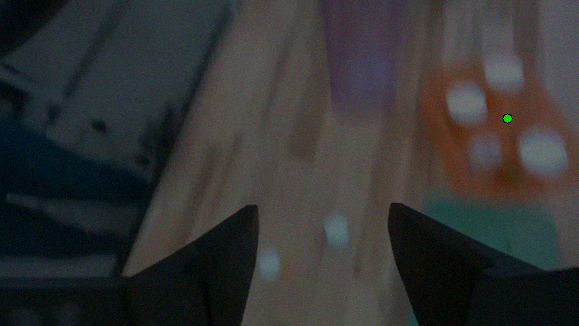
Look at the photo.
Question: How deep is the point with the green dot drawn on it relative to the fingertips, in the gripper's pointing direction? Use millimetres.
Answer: 308 mm

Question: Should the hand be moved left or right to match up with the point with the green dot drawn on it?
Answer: Right

